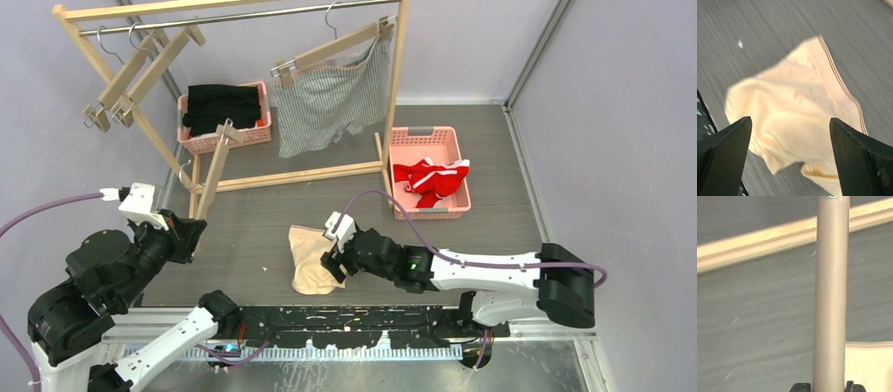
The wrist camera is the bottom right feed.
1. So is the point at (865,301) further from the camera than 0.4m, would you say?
Yes.
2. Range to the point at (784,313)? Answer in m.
0.560m.
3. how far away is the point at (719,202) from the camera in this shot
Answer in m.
0.640m.
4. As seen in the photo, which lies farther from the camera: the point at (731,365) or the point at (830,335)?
The point at (731,365).
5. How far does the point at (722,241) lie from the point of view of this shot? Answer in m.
0.563m.
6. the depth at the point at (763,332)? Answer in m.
0.544m.
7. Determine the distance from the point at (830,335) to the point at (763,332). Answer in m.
0.422m.
